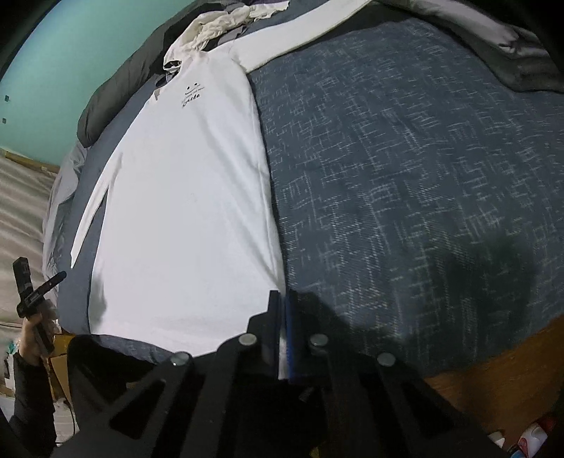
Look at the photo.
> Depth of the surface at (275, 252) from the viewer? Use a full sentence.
The surface at (275, 252) is at a depth of 14.5 cm.
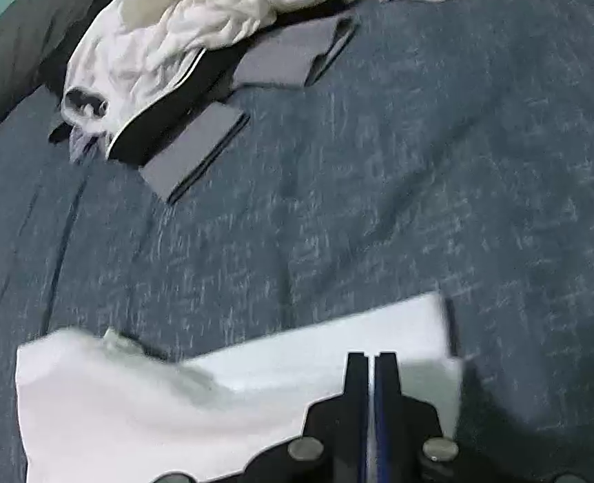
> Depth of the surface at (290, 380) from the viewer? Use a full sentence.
The surface at (290, 380) is at a depth of 15.5 cm.
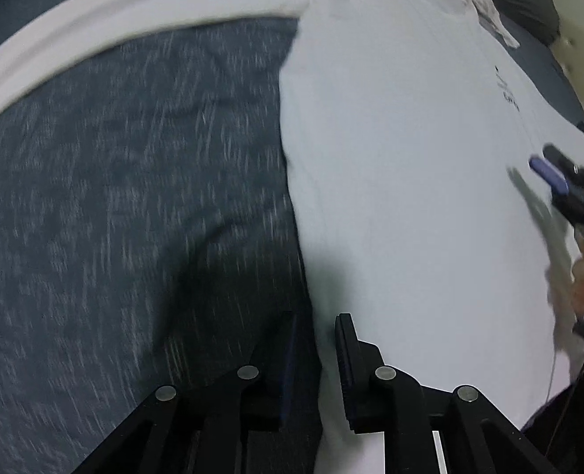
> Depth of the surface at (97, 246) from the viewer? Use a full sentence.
The surface at (97, 246) is at a depth of 12.4 cm.
